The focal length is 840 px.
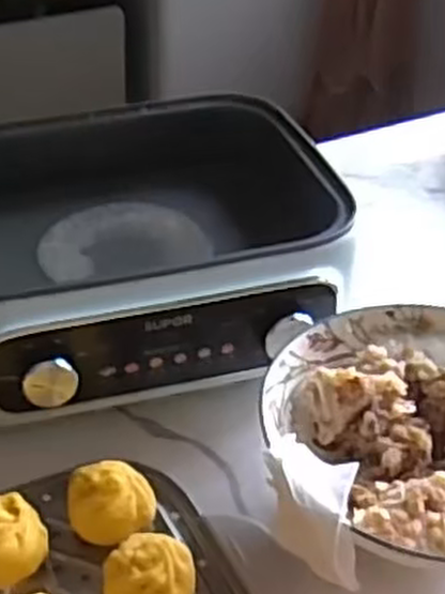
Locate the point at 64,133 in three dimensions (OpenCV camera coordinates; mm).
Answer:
(-132, -135, 700)

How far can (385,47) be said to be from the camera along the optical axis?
5.215 ft

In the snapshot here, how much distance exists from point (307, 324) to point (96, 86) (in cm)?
112.8

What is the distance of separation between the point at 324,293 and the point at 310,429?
100 millimetres

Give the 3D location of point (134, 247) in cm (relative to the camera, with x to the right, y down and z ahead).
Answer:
(-7.1, -3.9, 67.4)

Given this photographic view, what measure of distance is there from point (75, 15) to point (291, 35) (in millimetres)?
402

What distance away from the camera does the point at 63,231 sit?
0.689 metres

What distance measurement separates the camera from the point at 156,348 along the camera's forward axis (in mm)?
553

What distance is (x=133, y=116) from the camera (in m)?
0.720

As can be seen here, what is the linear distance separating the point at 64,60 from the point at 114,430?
3.578 feet

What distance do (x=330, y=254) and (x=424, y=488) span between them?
0.182 m

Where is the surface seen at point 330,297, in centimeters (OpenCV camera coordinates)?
(7.2, 0.1, 58.2)

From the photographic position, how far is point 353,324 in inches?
22.68

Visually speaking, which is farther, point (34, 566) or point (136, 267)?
point (136, 267)

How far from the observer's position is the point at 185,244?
2.218 ft

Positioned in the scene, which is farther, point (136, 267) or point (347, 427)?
point (136, 267)

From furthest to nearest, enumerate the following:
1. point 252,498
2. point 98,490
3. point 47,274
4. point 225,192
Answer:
point 225,192 > point 47,274 > point 252,498 > point 98,490

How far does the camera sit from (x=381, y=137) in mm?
938

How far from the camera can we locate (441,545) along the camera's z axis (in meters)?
0.444

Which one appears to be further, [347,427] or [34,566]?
[347,427]

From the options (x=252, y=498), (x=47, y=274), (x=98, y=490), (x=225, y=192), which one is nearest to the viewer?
(x=98, y=490)

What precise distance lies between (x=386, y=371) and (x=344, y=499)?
121mm

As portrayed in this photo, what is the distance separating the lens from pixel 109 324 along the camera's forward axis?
1.756ft
